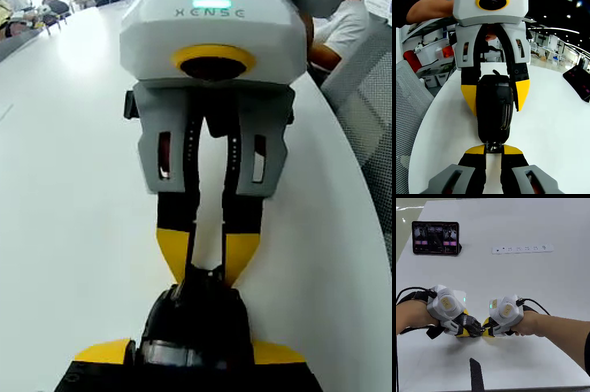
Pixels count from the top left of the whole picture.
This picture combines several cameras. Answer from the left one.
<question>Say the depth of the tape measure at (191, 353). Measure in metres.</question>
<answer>0.068 m.</answer>
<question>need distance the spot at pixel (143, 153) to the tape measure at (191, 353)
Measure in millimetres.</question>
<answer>I get 108 mm.</answer>
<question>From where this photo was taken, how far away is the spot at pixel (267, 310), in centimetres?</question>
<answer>Roughly 15.4 cm from the viewpoint.</answer>
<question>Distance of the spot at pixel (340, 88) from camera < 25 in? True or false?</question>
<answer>True</answer>
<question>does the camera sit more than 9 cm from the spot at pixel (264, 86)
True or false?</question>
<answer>True</answer>
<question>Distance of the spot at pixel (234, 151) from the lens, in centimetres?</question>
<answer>Its depth is about 13.6 cm.</answer>
